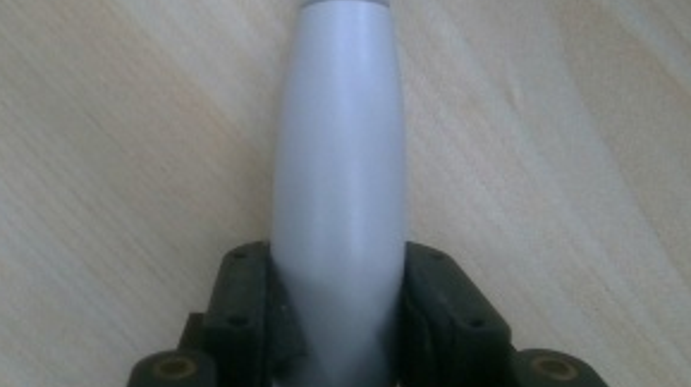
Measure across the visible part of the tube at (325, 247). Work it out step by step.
True size ≈ 2.2 cm
Edge pixels: (271, 247), (402, 249)
Size in the image = sqrt((402 - 271)^2 + (249 - 247)^2) = 131 px
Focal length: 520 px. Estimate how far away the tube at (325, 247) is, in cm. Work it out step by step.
Depth = focal length * true size / size in the image = 520 * 2.2 / 131 = 8.7 cm
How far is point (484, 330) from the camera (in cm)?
7.0
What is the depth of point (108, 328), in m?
0.12
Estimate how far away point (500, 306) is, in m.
0.12
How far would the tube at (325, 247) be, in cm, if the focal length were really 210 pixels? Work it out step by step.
Depth = focal length * true size / size in the image = 210 * 2.2 / 131 = 3.5 cm
